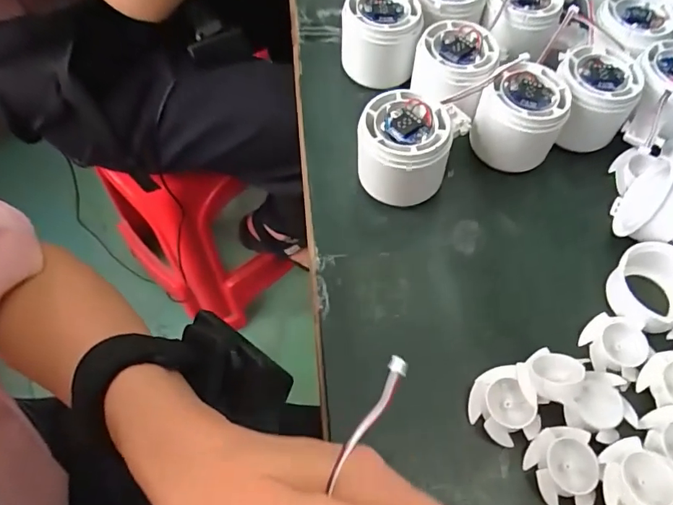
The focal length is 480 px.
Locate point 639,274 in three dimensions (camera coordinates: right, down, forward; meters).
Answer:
(0.201, 0.015, 0.300)

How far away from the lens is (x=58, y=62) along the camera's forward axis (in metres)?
0.543

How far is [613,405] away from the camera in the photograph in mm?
247

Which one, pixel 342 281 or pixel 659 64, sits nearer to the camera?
pixel 342 281

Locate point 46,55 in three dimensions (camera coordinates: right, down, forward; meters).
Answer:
(-0.298, -0.201, 0.545)

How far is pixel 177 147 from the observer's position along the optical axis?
0.617 meters

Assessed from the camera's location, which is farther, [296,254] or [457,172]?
[296,254]

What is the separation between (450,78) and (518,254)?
127 mm

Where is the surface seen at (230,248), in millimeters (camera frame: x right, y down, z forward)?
(-261, -5, 1235)

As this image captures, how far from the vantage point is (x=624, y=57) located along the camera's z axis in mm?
341

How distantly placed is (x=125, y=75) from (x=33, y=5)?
9.4cm

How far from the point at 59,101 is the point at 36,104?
44 mm

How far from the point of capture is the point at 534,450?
0.235m

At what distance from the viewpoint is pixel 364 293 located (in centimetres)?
29.1

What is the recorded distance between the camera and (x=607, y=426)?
0.241 metres

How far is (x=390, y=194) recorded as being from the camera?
0.314 meters

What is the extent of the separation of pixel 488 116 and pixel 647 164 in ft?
0.381

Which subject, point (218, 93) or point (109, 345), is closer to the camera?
point (109, 345)

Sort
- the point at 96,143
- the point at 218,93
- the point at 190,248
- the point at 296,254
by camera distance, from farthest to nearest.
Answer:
the point at 296,254 → the point at 190,248 → the point at 96,143 → the point at 218,93

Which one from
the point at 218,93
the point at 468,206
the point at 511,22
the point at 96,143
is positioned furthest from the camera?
the point at 96,143

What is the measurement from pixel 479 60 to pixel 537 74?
40 millimetres

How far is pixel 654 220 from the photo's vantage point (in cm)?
28.0

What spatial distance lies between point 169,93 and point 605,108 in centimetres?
46.3
